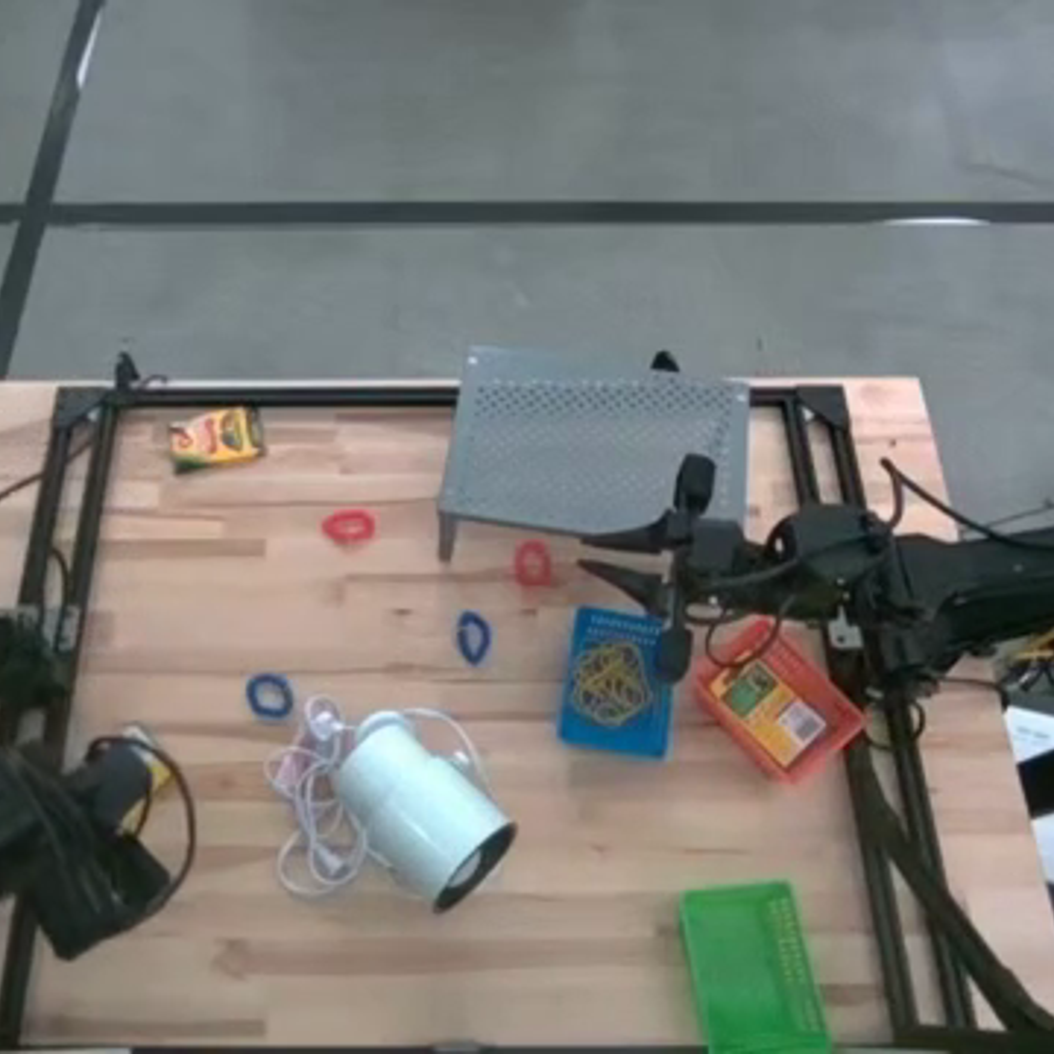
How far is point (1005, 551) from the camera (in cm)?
72.7
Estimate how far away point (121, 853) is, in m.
0.824
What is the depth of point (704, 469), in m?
0.775
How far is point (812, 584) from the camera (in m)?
0.701
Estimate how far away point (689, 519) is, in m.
0.772
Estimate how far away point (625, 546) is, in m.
0.796
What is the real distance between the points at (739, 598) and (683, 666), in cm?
7.3
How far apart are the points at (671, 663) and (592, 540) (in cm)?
12.4
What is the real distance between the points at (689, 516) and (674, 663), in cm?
12.4
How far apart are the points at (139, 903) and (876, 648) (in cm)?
72.7
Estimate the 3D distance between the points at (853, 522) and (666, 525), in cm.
14.3
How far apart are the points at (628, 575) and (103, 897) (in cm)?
48.3
